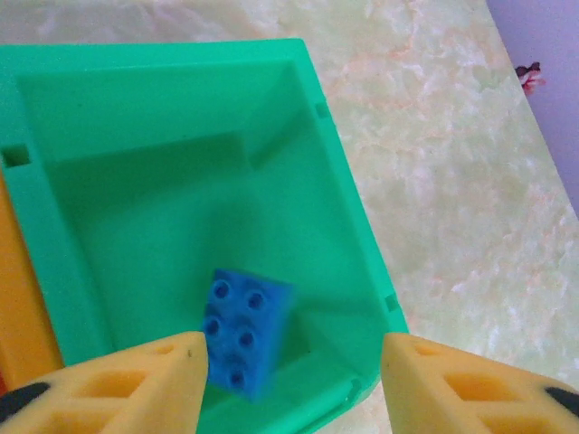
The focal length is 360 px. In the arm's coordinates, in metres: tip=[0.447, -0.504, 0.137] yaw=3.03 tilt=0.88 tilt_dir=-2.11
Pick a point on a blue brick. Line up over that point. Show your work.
Blue brick: pixel (246, 309)
Spot straight below the gripper: (215, 320)
Offset right in the image: about 0.013 m
Offset up in the image: about 0.006 m
Image right, in the arm's axes = (cos(yaw), sin(yaw)) = (cos(3.03), sin(3.03)) = (-0.994, 0.111)
Image up, in the arm's axes = (-sin(yaw), cos(yaw)) = (-0.111, -0.994)
Move = offset right * image right + offset up * image up = 0.013 * (-0.994, 0.111) + 0.006 * (-0.111, -0.994) = (-0.014, -0.005) m
Target = tip + move = (0.447, -0.504) + (-0.014, -0.005) = (0.433, -0.509) m
Length of the move = sqrt((-0.014)^2 + (-0.005)^2) = 0.015 m
Lined up to begin with (within 0.02 m)? 0.015 < 0.02, so yes
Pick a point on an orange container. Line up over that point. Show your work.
Orange container: pixel (29, 348)
Spot straight below the gripper: (215, 320)
Offset right in the image: about -0.064 m
Offset up in the image: about -0.006 m
Image right, in the arm's axes = (cos(yaw), sin(yaw)) = (cos(3.03), sin(3.03)) = (-0.994, 0.111)
Image up, in the arm's axes = (-sin(yaw), cos(yaw)) = (-0.111, -0.994)
Move = offset right * image right + offset up * image up = -0.064 * (-0.994, 0.111) + (-0.006) * (-0.111, -0.994) = (0.064, -0.001) m
Target = tip + move = (0.447, -0.504) + (0.064, -0.001) = (0.511, -0.505) m
Length of the move = sqrt(0.064^2 + (-0.001)^2) = 0.064 m
Lined up to begin with (within 0.02 m)? 0.064 >= 0.02, so no
